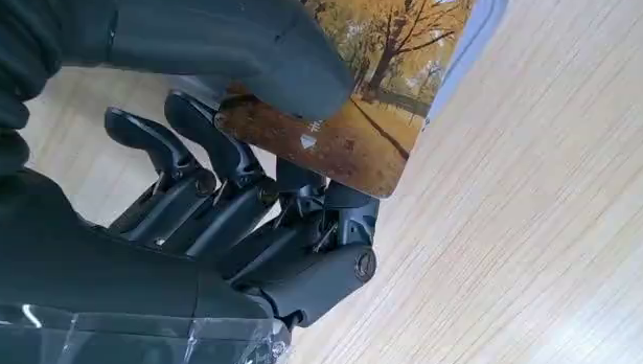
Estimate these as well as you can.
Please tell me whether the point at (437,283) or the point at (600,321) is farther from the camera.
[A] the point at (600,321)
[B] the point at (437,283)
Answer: [A] the point at (600,321)
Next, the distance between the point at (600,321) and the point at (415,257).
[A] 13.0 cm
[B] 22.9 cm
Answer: [A] 13.0 cm
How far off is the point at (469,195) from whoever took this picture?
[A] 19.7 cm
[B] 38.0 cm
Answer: [A] 19.7 cm
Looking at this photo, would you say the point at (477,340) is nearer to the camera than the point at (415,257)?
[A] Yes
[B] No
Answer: [B] No
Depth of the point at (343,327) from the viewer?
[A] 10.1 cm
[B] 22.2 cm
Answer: [B] 22.2 cm
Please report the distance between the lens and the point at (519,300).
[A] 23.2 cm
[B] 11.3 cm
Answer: [A] 23.2 cm
